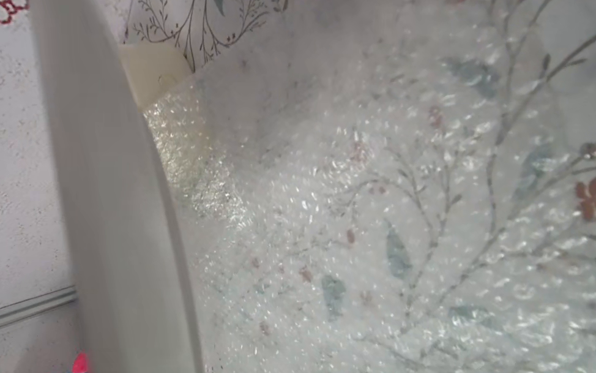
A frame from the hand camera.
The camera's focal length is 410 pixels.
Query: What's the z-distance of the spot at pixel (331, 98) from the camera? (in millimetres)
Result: 266
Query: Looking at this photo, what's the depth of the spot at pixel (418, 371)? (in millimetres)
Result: 260
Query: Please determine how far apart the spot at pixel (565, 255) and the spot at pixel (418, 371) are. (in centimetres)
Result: 10.0
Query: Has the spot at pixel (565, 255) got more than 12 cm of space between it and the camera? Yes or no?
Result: Yes.
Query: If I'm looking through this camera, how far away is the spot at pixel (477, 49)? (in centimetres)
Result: 21.2
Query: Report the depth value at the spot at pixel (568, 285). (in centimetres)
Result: 20.5
